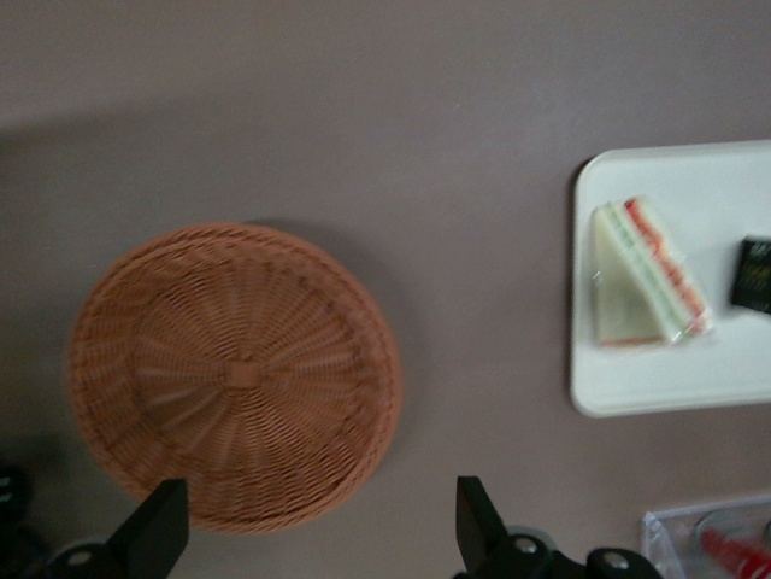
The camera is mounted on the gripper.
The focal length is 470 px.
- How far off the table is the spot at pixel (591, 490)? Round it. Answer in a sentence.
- Its height is 0 cm.
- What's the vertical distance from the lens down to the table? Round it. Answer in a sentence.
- It's 45 cm up.
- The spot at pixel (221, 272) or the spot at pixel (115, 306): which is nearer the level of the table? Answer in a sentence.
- It's the spot at pixel (221, 272).
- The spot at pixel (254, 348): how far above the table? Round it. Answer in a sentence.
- Its height is 2 cm.
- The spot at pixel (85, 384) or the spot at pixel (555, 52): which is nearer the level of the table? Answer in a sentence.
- It's the spot at pixel (555, 52).
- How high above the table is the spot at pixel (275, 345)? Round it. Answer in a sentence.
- It's 2 cm up.
